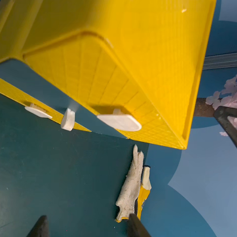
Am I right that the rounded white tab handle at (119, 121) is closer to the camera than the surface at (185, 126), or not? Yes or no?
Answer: yes
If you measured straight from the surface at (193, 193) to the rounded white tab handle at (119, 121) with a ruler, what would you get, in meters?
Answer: Straight line: 0.602 m.
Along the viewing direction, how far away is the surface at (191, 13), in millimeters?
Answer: Roughly 174 mm from the viewpoint.
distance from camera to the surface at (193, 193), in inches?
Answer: The depth is 25.2 in.
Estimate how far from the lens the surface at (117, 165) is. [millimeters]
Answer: That's 518 mm.
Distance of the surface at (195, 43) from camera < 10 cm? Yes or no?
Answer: no
